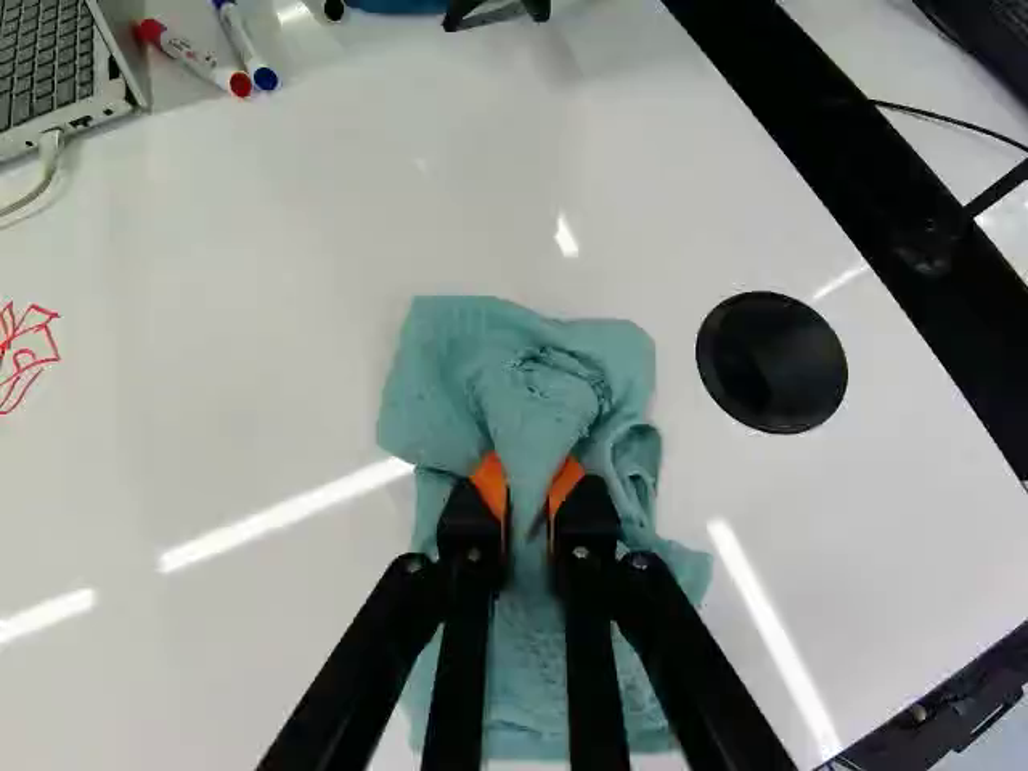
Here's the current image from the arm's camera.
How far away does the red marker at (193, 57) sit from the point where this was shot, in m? 0.271
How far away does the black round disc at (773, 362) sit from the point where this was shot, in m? 0.229
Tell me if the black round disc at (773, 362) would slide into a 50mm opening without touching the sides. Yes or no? no
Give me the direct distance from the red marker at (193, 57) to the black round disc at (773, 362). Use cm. 46.1
